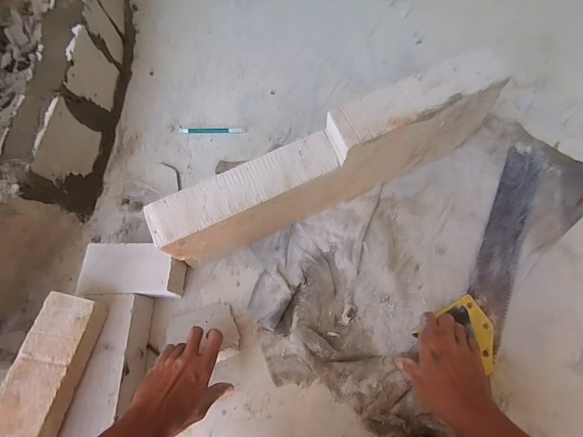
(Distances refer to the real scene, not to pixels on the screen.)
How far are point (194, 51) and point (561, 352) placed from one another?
0.99 meters

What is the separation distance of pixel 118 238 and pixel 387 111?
55.7cm

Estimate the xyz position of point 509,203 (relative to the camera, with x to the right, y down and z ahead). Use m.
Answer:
(0.424, -0.029, 0.610)

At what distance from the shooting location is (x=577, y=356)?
51.5 centimetres

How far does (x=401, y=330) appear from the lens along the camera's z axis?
1.802ft

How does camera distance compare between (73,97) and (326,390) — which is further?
(73,97)

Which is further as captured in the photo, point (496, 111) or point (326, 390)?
point (496, 111)

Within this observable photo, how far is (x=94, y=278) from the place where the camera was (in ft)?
1.84

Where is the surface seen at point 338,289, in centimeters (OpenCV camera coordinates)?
(8.5, 12.7, 58.3)

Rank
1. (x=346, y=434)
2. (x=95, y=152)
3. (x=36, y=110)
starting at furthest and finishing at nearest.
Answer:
(x=95, y=152)
(x=36, y=110)
(x=346, y=434)

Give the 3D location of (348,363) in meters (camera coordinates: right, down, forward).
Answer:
(0.095, 0.237, 0.536)

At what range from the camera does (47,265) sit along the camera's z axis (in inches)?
25.37

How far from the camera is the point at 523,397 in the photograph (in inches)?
19.83

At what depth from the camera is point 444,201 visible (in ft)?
2.06

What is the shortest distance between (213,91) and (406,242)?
21.98 inches

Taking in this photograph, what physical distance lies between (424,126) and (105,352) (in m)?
0.60

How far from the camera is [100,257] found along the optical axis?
57.4cm

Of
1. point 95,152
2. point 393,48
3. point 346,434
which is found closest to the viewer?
point 346,434

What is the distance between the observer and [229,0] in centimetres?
87.2

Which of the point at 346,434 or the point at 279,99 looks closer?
the point at 346,434

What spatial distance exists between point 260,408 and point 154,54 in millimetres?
834

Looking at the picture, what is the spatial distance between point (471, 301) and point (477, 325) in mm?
37

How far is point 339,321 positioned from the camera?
564 millimetres
